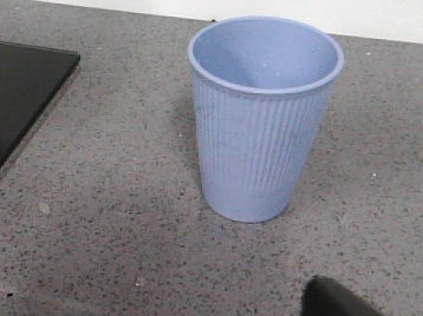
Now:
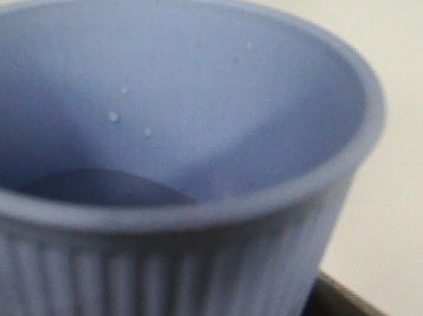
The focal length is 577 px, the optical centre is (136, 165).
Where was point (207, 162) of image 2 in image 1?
out of view
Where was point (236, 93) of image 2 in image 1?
out of view
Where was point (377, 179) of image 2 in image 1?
out of view
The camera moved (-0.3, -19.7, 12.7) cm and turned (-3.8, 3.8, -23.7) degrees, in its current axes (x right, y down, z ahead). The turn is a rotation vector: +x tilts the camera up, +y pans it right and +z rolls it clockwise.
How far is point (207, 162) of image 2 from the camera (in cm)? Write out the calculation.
Match in image 1: out of view, so can't triangulate
Estimated depth ≈ 15.1 cm
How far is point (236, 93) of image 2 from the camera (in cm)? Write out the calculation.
Match in image 1: out of view, so can't triangulate
Estimated depth ≈ 14.1 cm
